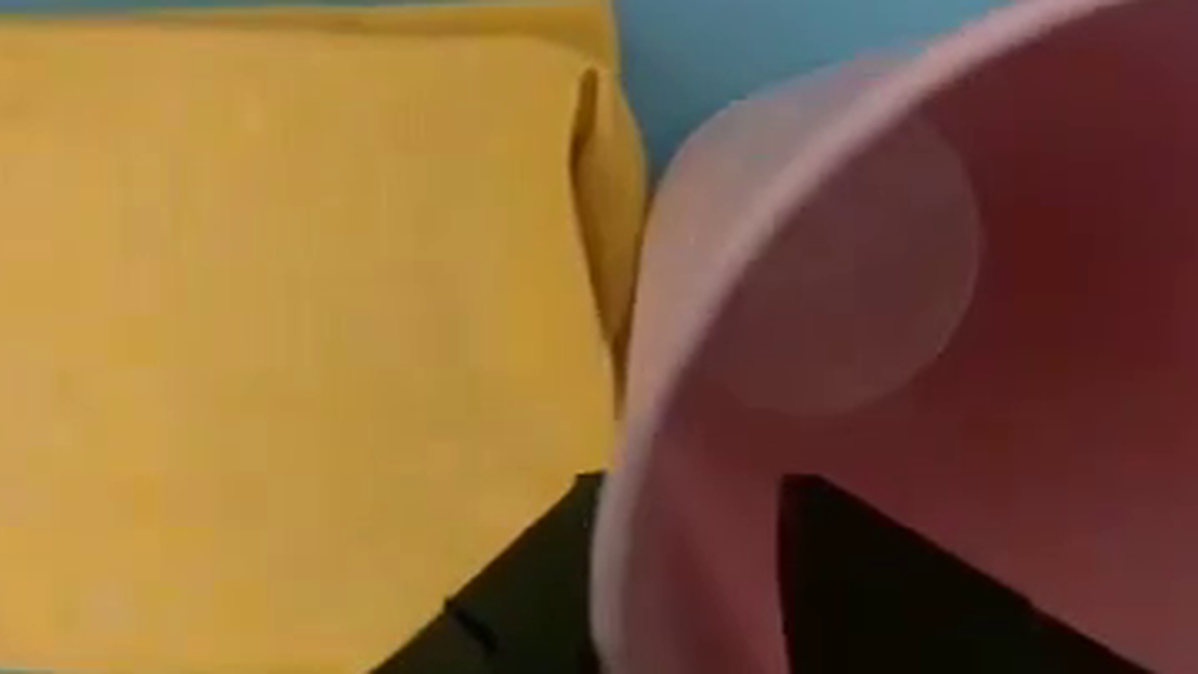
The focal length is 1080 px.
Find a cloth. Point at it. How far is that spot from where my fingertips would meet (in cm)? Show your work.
Where the fingertips would meet: at (696, 516), depth ≈ 10.9 cm
Cloth: at (71, 328), depth ≈ 18.6 cm
Ahead = object depth − fingertip depth = 18.6 − 10.9 = 7.7 cm
Right of the fingertips ≈ -10.0 cm
Down from the fingertips ≈ -1.9 cm
Distance = √(ahead² + right² + down²) = √(7.7² + (-10.0)² + (-1.9)²) = 12.8 cm
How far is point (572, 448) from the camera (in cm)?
17.3
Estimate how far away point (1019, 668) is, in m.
0.065
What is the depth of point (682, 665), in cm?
9.1
